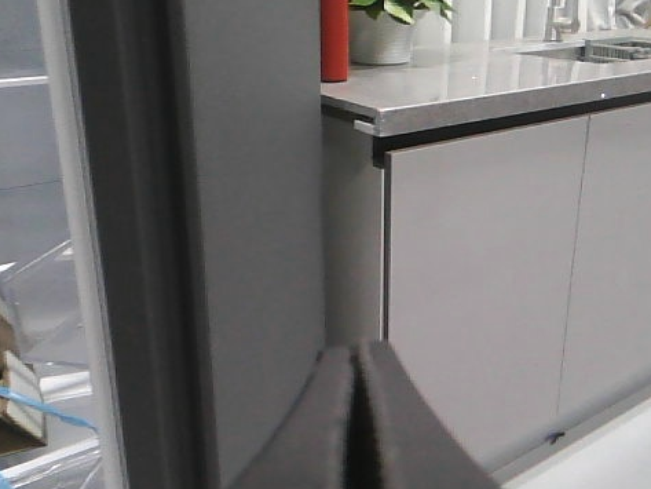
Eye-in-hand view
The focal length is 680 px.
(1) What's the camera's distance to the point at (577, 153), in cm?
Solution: Roughly 135.4 cm.
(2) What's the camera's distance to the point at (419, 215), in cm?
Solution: Roughly 115.5 cm.
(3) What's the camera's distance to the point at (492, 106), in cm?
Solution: Roughly 112.1 cm.
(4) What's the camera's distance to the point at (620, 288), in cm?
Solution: Roughly 157.6 cm.
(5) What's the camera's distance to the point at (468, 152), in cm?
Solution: Roughly 117.4 cm.
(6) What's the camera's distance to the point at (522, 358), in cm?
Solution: Roughly 143.4 cm.
